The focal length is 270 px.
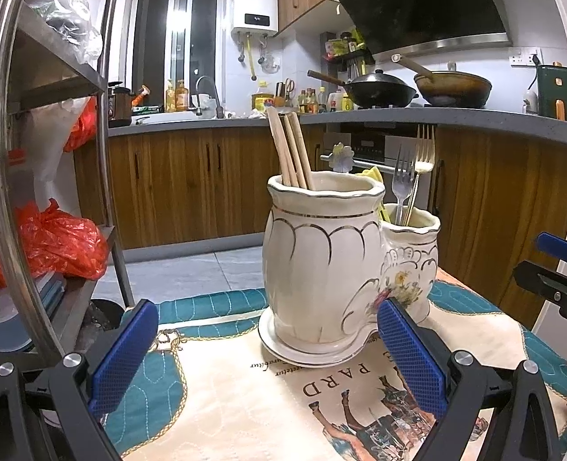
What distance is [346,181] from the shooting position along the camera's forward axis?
0.23 metres

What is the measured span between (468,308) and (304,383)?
9.14 inches

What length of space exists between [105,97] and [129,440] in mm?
796

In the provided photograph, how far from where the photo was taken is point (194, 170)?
56.58 inches

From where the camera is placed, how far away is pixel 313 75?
3.479 feet

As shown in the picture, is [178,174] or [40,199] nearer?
[40,199]

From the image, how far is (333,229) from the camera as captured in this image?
0.554ft

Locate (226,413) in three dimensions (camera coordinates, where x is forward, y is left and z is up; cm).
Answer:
(16.5, 4.0, -13.5)

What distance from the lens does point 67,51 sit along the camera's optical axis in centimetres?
27.0

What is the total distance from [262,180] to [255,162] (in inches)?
4.80

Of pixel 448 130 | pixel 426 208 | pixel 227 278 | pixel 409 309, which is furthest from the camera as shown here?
pixel 227 278

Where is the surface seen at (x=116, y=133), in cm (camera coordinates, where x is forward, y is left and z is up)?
(118.5, 87.5, 51.2)

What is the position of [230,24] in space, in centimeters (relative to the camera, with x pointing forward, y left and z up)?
(161.6, 37.3, 156.1)

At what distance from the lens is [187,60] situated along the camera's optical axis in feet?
5.81

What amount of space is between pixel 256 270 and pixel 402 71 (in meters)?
1.41

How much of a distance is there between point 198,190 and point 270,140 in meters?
0.51

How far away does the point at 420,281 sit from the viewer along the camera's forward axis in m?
0.22

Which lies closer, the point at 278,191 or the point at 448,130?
the point at 278,191

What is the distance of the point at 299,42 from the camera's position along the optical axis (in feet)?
5.56

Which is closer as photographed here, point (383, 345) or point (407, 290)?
point (407, 290)

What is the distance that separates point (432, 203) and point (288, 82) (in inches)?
61.38

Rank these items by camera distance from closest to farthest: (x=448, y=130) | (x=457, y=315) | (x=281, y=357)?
(x=281, y=357), (x=457, y=315), (x=448, y=130)

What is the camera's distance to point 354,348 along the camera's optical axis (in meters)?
0.21
